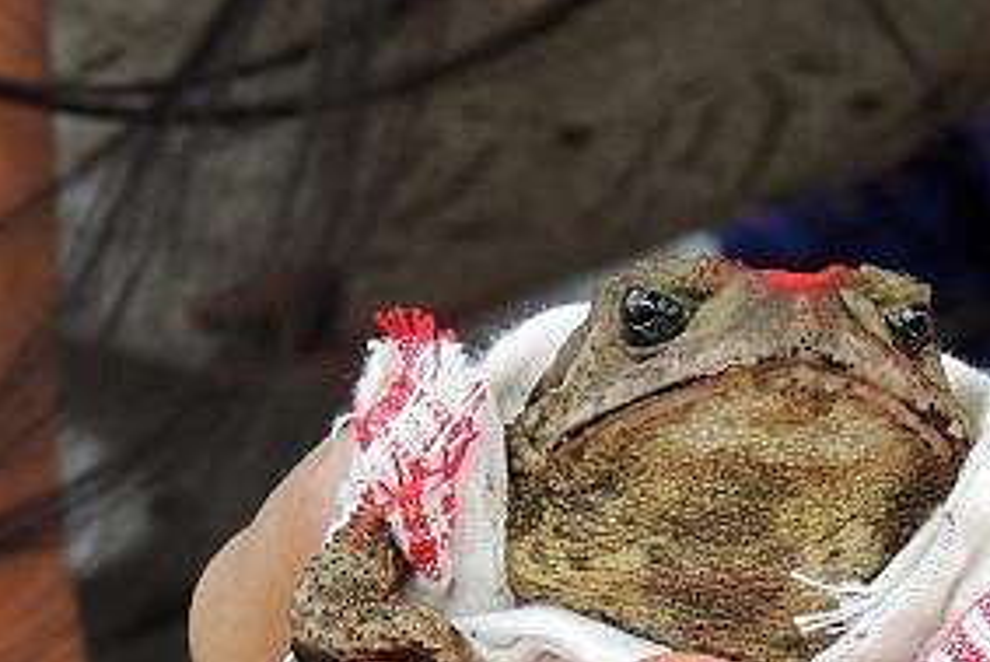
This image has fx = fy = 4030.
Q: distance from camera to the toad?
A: About 15.2 in.
